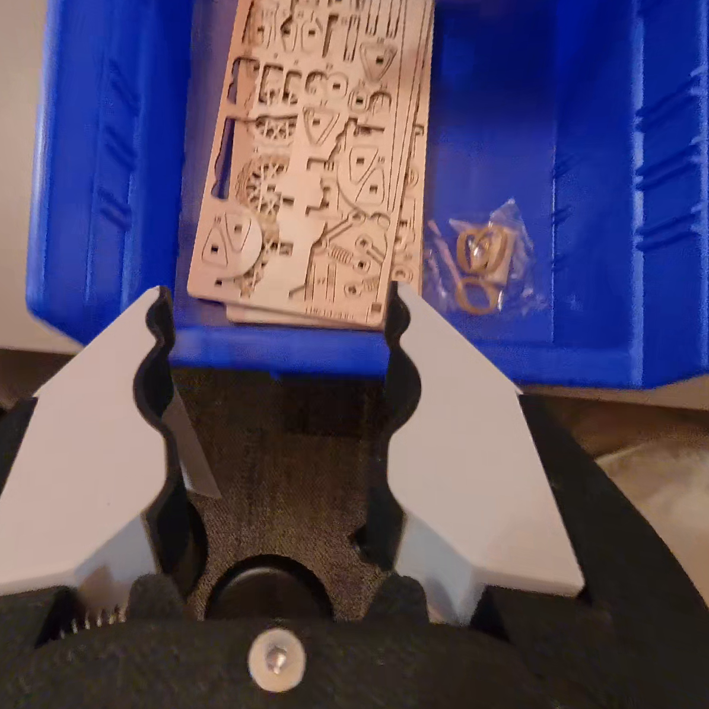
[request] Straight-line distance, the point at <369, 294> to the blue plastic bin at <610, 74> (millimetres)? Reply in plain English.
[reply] In the real scene, the point at <369, 294> and the blue plastic bin at <610, 74> are separated by 133 mm, point to point.
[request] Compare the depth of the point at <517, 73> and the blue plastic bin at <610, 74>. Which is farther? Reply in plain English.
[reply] Between the point at <517, 73> and the blue plastic bin at <610, 74>, the one lying at greater depth is the point at <517, 73>.
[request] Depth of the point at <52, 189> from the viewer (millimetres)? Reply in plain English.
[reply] Measured from the camera, the point at <52, 189> is 125 mm away.
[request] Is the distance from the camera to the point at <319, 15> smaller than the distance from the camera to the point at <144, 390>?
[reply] no
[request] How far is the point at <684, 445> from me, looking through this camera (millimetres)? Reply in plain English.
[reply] The camera's distance to the point at <684, 445> comes out to 379 mm.
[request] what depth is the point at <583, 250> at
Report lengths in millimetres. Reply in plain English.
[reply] The z-distance from the camera to the point at <583, 250> is 225 mm.
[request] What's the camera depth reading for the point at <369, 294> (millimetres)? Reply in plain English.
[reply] The point at <369, 294> sits 222 mm from the camera.
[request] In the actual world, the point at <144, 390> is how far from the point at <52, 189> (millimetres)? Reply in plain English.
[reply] The actual distance between the point at <144, 390> and the point at <52, 189> is close to 81 mm.
